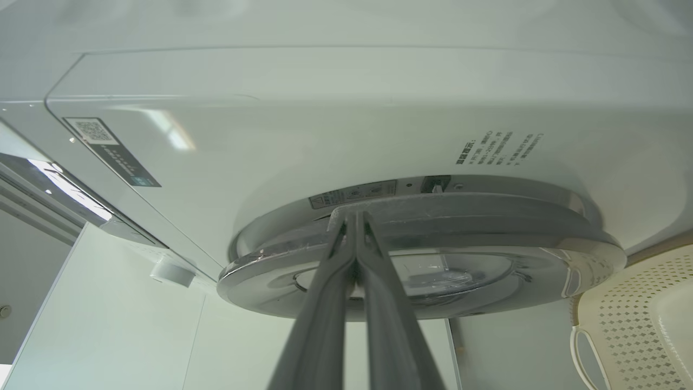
How far is it from the basket seen at (638, 325) over to point (334, 58)? Roughly is fine.
557 millimeters.
Which has the lower depth value, point (322, 78) or the basket seen at (638, 325)?
Point (322, 78).
Kindly provide the distance between point (321, 19) and point (322, 78). Roughly is fine.
40 millimeters.
What's the distance to point (322, 31) from the camera position? Roughly is fine.
138 millimeters.
How far back from the lens is point (384, 43)? Roughly is fine.
135 millimeters.
Compute the depth of point (334, 58) in camera coordinates. Roughly is fine.
130 millimeters.
From the camera, how far is point (490, 86)? Roughly is fine.
123 millimeters.
How far are point (384, 43) and point (490, 86) from each other? Roughly is fine.
56 millimeters.
